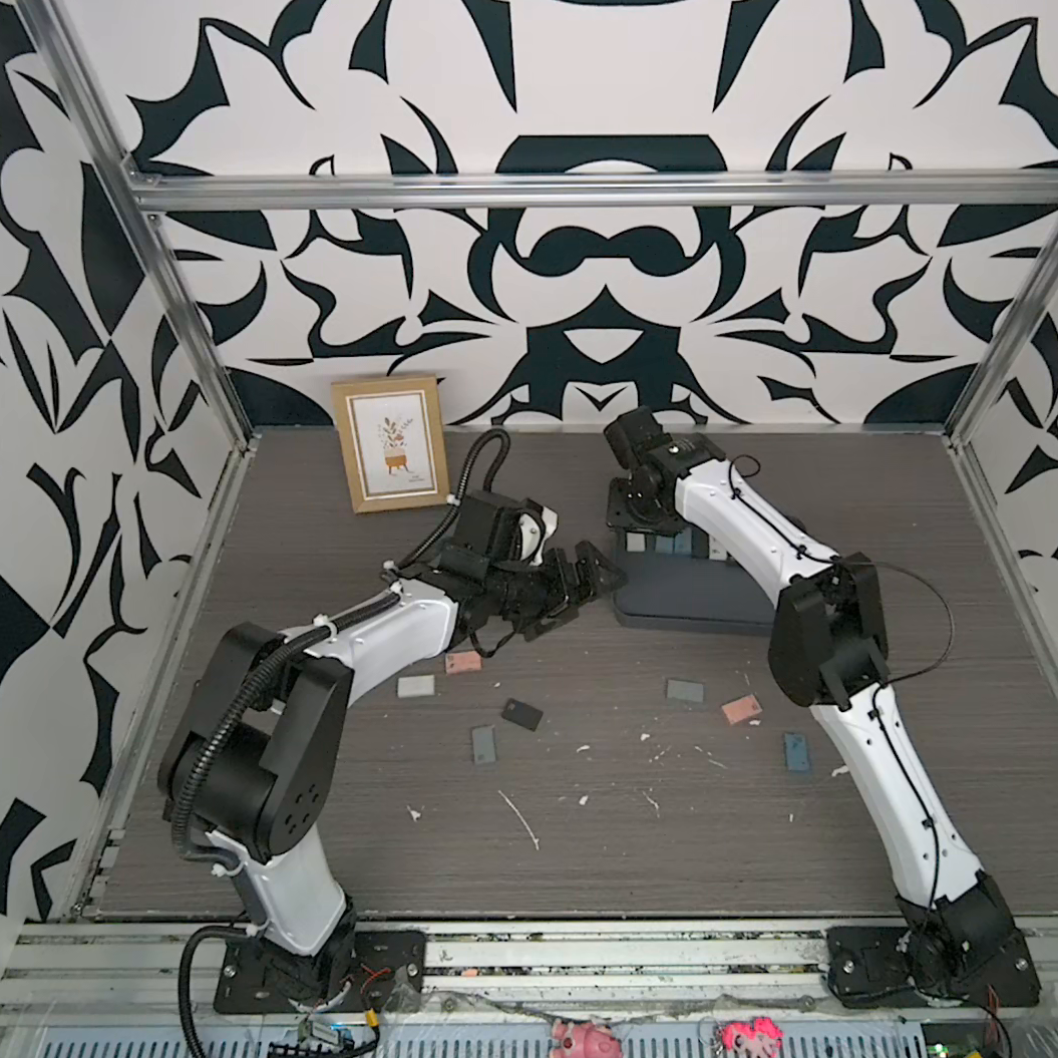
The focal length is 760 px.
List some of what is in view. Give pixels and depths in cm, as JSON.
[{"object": "black eraser", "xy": [521, 714], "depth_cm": 93.0}, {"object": "pink eraser", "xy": [746, 707], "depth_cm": 92.8}, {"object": "grey eraser", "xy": [482, 738], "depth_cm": 90.1}, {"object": "blue eraser", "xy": [795, 744], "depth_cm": 89.5}, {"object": "wooden picture frame", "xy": [395, 444], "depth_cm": 108.1}]
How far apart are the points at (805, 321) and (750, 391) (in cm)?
14.4
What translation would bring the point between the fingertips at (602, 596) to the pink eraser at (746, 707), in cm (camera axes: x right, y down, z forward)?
17.8, 13.9, 2.9
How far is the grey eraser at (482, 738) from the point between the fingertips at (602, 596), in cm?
22.0
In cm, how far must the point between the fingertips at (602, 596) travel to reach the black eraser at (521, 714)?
18.0
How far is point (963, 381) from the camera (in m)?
1.205
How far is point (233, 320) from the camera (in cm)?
110.6
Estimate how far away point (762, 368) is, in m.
1.188
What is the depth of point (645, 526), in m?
0.971
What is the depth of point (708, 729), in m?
0.921
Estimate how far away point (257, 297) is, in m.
1.075
